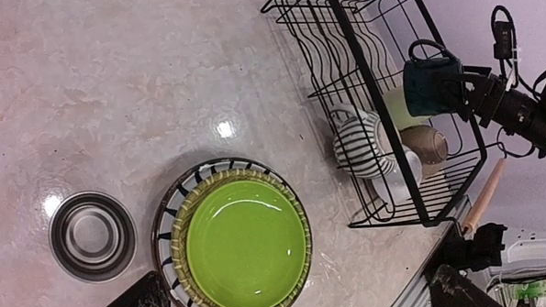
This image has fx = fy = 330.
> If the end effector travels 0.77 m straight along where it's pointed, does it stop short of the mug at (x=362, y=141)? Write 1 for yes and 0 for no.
0
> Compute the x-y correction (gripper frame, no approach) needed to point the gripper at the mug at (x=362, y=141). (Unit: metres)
It's 0.094 m right and 0.124 m down.
